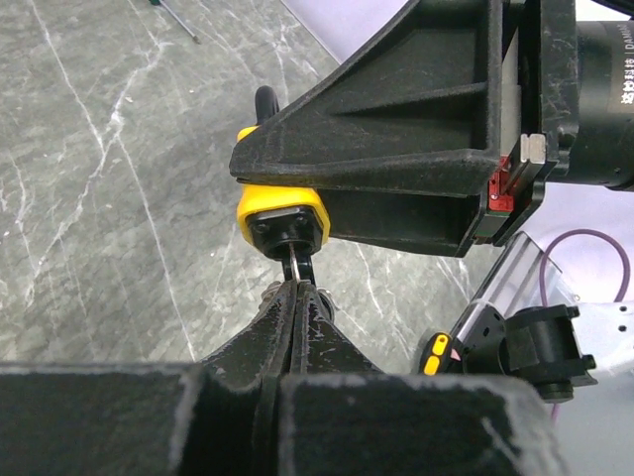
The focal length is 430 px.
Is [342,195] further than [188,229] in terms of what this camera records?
No

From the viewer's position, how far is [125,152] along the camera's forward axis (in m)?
0.443

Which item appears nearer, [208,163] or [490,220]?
[490,220]

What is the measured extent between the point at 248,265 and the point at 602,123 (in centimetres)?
36.0

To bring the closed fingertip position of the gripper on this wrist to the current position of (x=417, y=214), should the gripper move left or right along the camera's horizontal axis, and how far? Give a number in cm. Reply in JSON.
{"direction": "right", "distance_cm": 4.8}

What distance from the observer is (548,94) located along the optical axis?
12.0 centimetres

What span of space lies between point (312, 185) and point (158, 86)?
44.0cm

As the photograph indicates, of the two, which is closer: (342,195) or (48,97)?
(342,195)

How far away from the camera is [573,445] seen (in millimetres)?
534

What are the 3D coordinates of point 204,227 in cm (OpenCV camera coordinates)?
(-11.7, -1.1, 44.5)

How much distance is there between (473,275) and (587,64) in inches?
19.70

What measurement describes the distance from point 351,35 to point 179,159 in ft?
1.324

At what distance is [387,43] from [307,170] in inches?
1.95

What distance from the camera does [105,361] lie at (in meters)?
0.348

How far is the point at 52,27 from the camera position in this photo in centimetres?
47.2

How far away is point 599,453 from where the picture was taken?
55.1 cm

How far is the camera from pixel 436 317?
1.750ft

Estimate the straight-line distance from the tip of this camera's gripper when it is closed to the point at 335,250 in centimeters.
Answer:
36.0

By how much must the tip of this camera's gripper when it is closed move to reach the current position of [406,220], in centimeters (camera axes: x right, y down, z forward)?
(4.3, -2.6, 3.0)

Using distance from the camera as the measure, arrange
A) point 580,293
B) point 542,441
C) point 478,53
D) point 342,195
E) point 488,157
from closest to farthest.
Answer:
1. point 542,441
2. point 488,157
3. point 478,53
4. point 342,195
5. point 580,293

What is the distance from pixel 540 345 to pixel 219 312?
1.011 feet

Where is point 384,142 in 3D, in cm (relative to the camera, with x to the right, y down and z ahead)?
(2.1, -2.9, 13.1)

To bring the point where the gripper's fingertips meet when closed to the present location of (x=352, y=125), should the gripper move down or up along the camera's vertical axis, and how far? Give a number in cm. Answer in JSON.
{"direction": "up", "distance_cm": 5.4}

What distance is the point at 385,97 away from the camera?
135 mm

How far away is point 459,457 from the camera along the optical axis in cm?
3.0

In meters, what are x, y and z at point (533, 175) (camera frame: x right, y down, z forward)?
(0.062, -0.018, 0.122)

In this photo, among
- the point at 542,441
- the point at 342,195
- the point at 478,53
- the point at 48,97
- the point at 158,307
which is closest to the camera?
the point at 542,441
